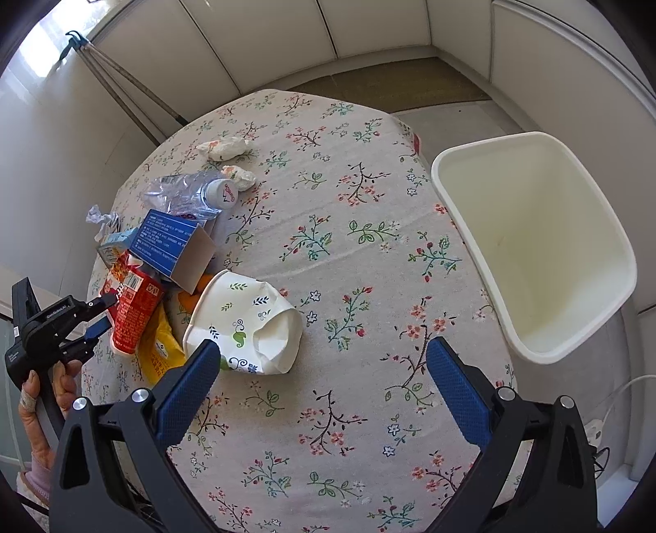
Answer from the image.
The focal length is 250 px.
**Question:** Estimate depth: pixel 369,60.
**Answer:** 729 millimeters

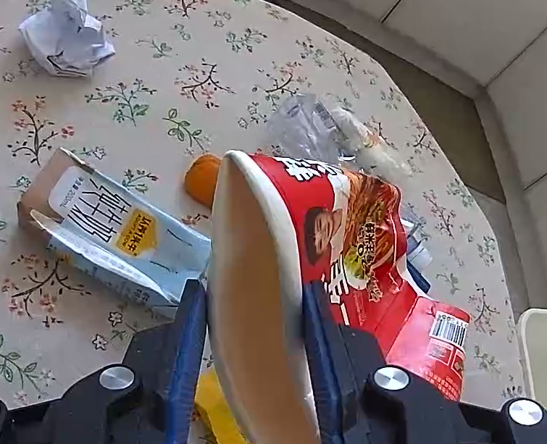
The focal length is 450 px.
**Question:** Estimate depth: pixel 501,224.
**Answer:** 1021 millimeters

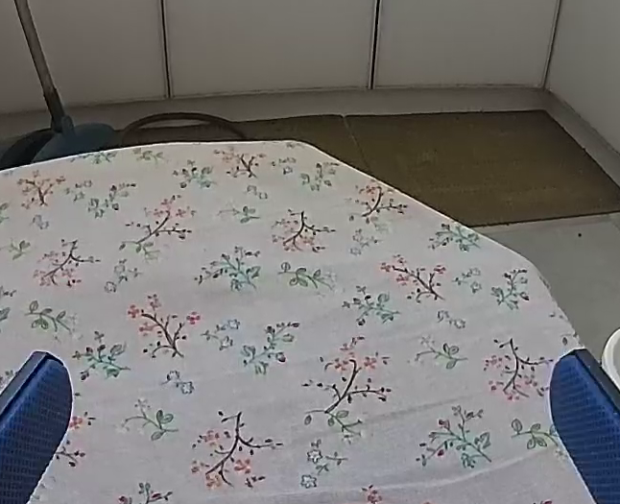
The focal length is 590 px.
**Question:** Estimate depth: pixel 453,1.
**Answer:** 1048 millimeters

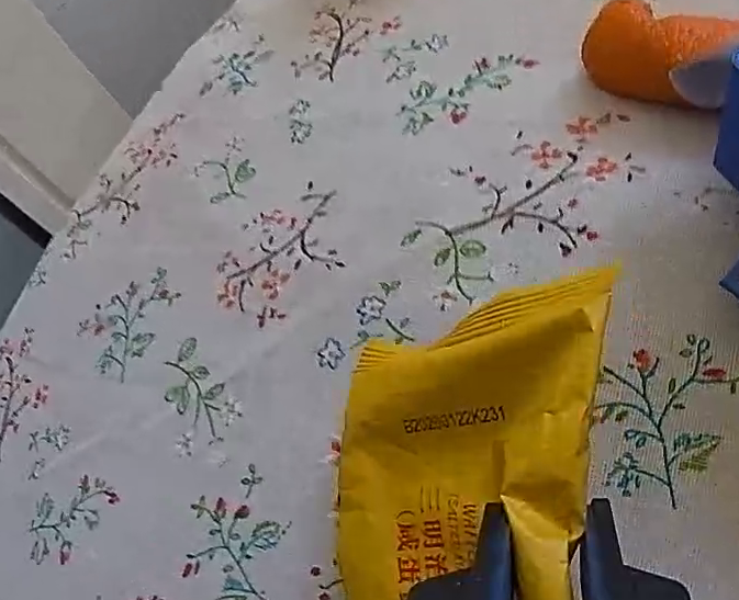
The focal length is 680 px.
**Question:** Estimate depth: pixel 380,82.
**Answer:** 264 millimeters

